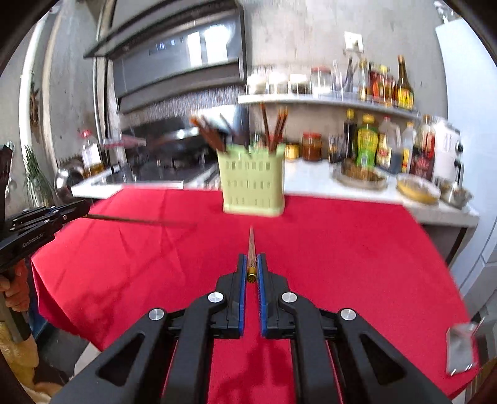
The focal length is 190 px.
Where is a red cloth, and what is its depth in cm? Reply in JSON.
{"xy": [365, 257], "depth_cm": 27.7}
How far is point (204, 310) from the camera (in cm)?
6.9
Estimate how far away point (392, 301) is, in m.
0.192
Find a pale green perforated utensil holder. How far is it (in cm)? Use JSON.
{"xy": [251, 178], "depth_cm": 39.5}
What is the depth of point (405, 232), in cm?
31.6
